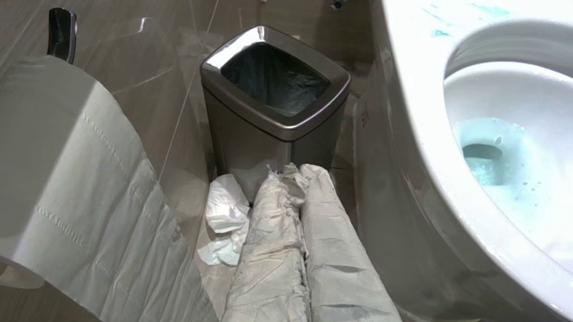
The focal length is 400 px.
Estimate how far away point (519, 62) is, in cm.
59.5
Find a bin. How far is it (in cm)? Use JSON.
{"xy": [275, 136], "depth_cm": 64.9}
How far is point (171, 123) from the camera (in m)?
0.630
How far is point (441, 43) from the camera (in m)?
0.526
